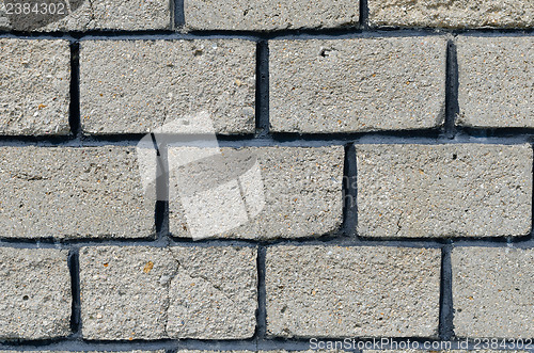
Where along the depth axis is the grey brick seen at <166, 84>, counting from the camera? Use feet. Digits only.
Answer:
4.2
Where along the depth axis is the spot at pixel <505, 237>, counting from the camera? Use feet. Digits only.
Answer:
4.3
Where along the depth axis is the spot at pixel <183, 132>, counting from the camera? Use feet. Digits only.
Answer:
4.3
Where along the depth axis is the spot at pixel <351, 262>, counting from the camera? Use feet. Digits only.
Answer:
4.3
